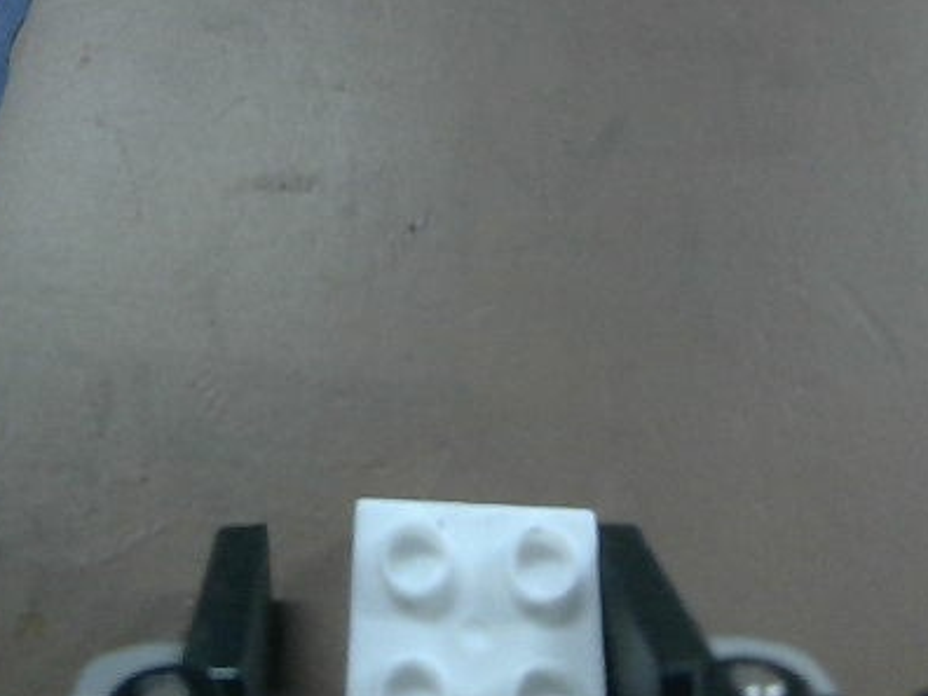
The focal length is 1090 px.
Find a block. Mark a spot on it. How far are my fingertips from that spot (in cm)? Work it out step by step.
Where the fingertips would meet: at (426, 589), depth ≈ 16.0 cm
Block: at (474, 640), depth ≈ 13.7 cm
Ahead = object depth − fingertip depth = 13.7 − 16.0 = -2.3 cm
Right of the fingertips ≈ 0.4 cm
Down from the fingertips ≈ -0.2 cm
Straight-line distance = √(ahead² + right² + down²) = √((-2.3)² + 0.4² + (-0.2)²) = 2.3 cm
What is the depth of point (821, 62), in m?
0.20
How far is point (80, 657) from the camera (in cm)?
15.5
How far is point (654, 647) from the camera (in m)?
0.12
